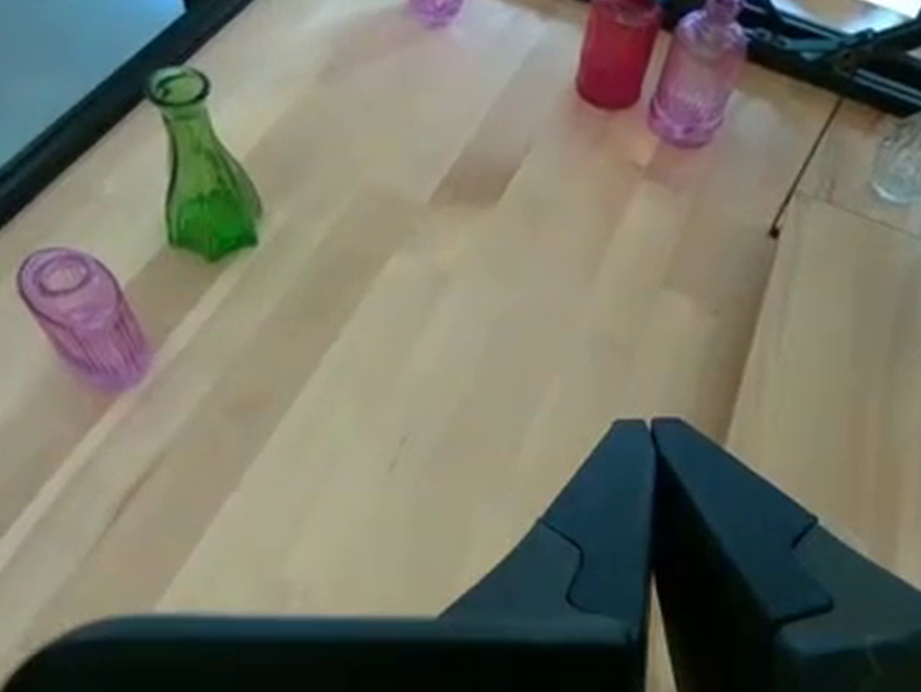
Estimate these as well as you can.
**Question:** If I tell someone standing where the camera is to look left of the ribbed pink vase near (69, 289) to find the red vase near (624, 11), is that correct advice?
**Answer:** no

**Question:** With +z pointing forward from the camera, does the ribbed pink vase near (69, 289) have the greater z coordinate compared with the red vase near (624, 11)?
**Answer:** no

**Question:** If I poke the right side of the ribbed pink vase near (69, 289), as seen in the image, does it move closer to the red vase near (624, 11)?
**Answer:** no

